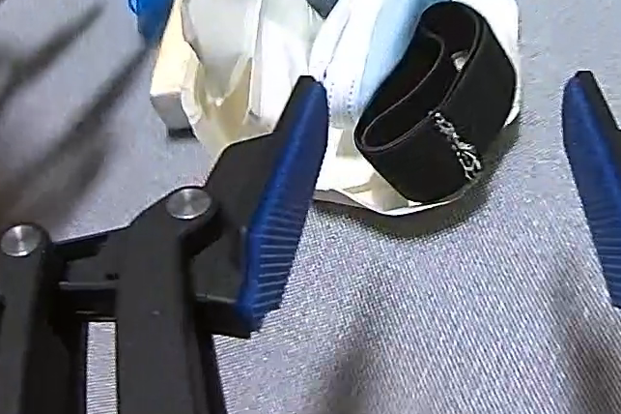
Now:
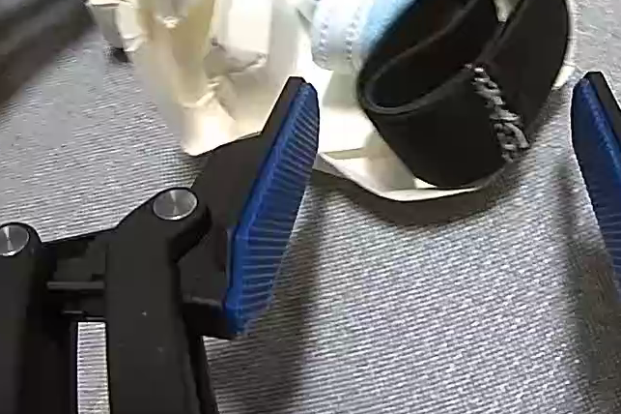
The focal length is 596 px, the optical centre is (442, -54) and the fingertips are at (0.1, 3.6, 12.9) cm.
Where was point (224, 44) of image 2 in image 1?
[258, 114]
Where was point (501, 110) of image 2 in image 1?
[458, 142]
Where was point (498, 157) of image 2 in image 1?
[462, 176]
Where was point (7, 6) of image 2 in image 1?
[58, 121]
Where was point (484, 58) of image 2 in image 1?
[443, 104]
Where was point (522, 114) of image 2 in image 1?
[475, 144]
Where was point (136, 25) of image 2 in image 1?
[195, 105]
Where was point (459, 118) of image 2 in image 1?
[428, 148]
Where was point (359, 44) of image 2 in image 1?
[356, 106]
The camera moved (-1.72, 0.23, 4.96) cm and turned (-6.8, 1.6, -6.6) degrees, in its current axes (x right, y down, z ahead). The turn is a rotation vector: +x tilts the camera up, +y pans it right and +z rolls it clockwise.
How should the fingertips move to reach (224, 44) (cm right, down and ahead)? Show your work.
In image 1: (258, 114)
Lens distortion: too large to triangulate
Depth ≈ 12.3 cm
Right of the camera ≈ -4.8 cm
Down from the camera ≈ 2.1 cm
From the fingertips = (right, down, depth) - fingertips = (-4.8, 2.1, 12.3) - (0.1, 3.6, 12.9) = (-4.9, -1.5, -0.6) cm
Between the fingers? maybe
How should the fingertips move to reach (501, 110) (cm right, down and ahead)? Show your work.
In image 1: (458, 142)
Lens distortion: small
Corrected for the turn = (458, 142) rotated by (6.8, -1.6, 6.6) degrees = (423, 66)
Disparity in x = 423 - 501 = -78 px
Pixels from centre = 423 - 442 = -19 px
Depth = (focal length * move right - pixels from centre * move ahead) / disparity = (596 * (-1.72) - (-19) * 4.96) / (-78) = (-1025.12 - (-94.24)) / (-78) = -930.88 / (-78) = 11.9 cm
Right of the camera = (x - centre x) * depth / focal length = (501 - 442) * 11.9 / 596 = 1.2 cm
Down from the camera = (y - centre y) * depth / focal length = (110 - (-54)) * 11.9 / 596 = 3.3 cm
From the fingertips = (right, down, depth) - fingertips = (1.2, 3.3, 11.9) - (0.1, 3.6, 12.9) = (1.1, -0.3, -1.0) cm
Between the fingers? yes
